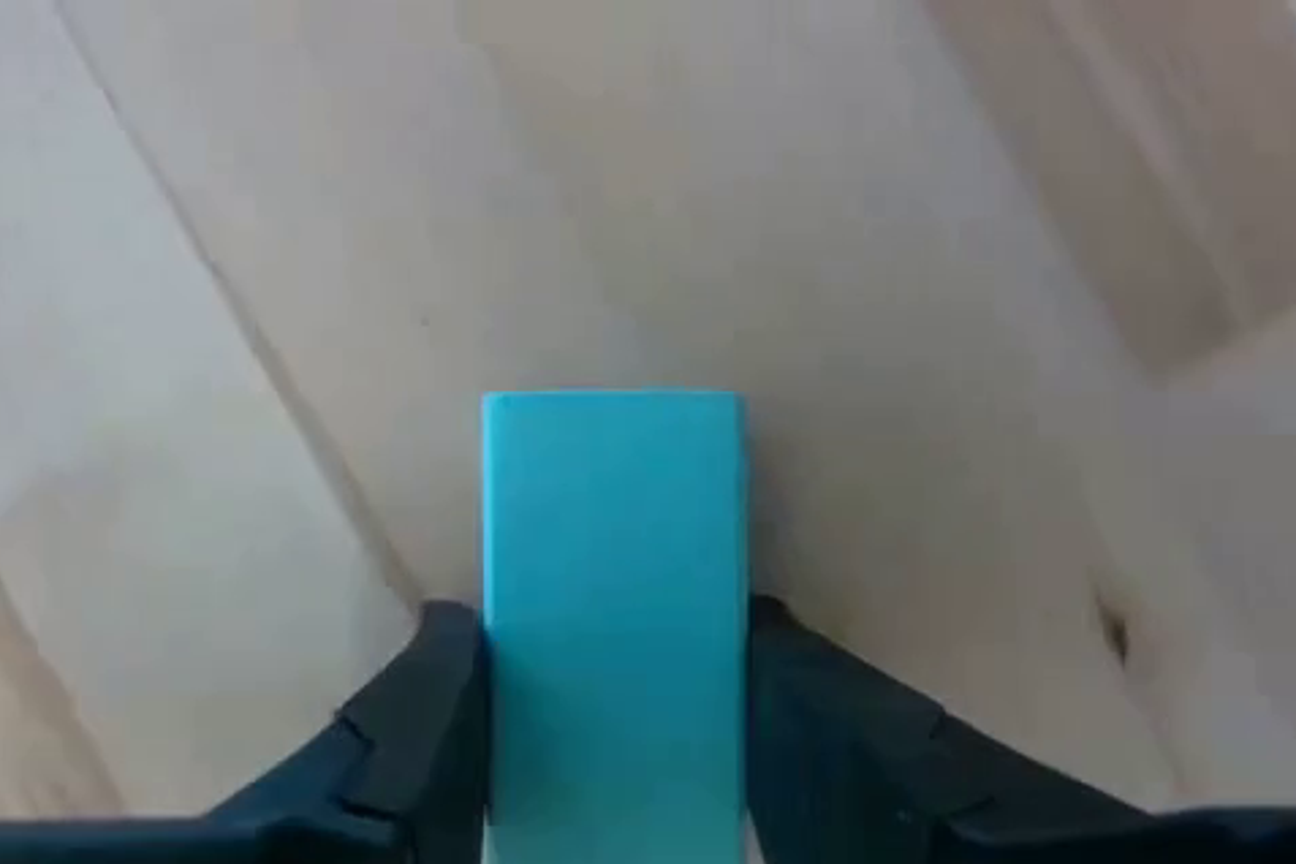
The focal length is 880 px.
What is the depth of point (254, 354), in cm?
10.9
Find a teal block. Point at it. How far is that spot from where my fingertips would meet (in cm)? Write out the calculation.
Where the fingertips would meet: at (605, 651), depth ~ 11.0 cm
Teal block: at (615, 463), depth ~ 9.6 cm
Forward = object depth - fingertip depth = 9.6 - 11.0 = -1.4 cm
Right of the fingertips ~ 0.0 cm
Down from the fingertips ~ -2.3 cm
Distance = sqrt(forward**2 + right**2 + down**2) = sqrt((-1.4)**2 + 0.0**2 + (-2.3)**2) = 2.7 cm
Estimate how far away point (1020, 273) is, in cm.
10.9
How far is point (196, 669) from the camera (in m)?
0.110
